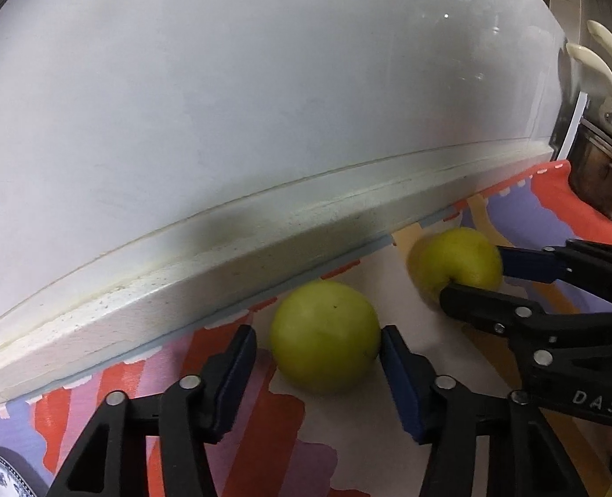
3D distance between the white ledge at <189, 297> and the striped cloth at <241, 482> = 0.090 meters
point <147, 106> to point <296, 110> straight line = 0.060 meters
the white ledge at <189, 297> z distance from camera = 0.119 meters
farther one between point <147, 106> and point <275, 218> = Point <275, 218>
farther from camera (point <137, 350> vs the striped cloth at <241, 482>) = Point <137, 350>
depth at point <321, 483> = 0.083 meters
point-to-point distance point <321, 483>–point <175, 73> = 0.168 meters
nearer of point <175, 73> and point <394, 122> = Point <175, 73>
